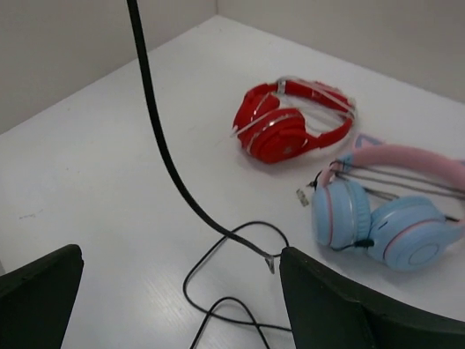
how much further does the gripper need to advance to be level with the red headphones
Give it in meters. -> 0.305 meters or so.
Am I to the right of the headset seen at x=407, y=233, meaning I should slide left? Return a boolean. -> false
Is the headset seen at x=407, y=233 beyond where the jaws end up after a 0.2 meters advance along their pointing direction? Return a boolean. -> false
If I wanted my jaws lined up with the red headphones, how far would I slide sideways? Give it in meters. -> About 0.112 meters right, I think.
